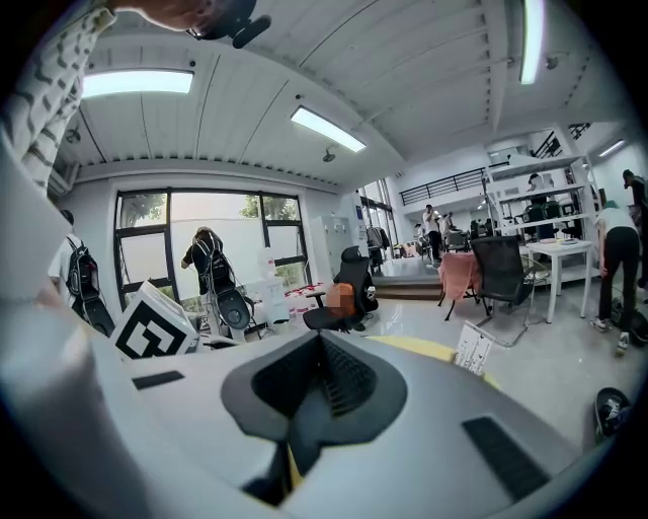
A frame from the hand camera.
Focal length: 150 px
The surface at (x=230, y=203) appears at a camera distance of 100 inches.
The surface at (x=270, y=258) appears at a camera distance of 92 inches.
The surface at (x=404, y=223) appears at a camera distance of 229 inches.
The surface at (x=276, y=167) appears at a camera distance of 105 inches.
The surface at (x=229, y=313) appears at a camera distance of 56 inches.
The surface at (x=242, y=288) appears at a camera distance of 99 inches.
